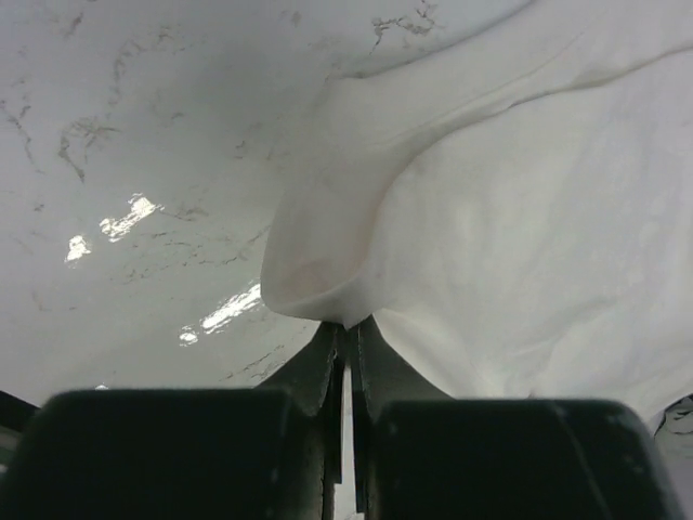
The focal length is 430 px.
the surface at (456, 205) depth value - 20.3 centimetres
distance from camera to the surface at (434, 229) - 20.5 centimetres
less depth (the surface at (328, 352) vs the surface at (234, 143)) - the surface at (328, 352)
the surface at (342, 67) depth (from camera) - 15.0 centimetres
